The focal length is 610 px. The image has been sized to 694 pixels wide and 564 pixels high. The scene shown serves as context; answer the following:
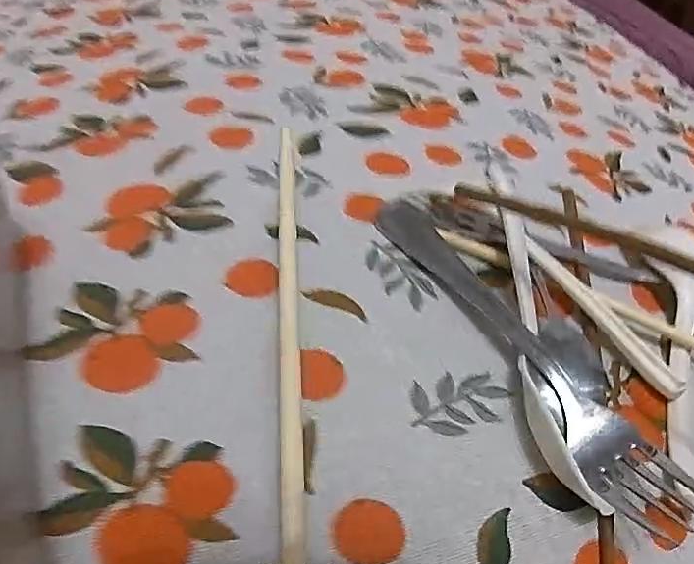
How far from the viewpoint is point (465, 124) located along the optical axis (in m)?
0.342

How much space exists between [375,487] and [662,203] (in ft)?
0.863

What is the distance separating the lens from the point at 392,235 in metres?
0.251

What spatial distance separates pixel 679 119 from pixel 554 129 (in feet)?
0.570

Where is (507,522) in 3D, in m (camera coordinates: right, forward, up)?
(0.050, 0.168, -0.070)

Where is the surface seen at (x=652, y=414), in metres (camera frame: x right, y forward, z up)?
(0.119, 0.209, -0.044)

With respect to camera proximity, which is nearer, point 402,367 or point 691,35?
point 402,367

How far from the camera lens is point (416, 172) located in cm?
29.4

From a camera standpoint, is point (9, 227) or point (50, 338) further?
point (9, 227)

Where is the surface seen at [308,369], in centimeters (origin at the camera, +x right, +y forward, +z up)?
(-1.3, 19.9, -2.9)

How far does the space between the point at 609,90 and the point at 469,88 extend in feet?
0.477

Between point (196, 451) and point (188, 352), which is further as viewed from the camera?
point (188, 352)

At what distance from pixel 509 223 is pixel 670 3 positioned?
56.68 inches

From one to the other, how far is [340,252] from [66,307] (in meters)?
0.108

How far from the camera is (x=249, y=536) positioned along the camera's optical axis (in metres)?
0.154

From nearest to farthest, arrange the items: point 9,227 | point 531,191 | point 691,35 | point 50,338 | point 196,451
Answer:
point 196,451
point 50,338
point 9,227
point 531,191
point 691,35

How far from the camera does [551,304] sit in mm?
236

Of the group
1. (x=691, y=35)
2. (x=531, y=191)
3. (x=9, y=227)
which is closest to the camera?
(x=9, y=227)

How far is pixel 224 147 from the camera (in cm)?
28.9

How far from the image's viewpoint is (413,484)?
0.173 meters

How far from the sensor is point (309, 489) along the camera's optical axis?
6.58 inches

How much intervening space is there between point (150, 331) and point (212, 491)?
0.066m

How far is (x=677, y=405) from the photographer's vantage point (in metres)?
0.212
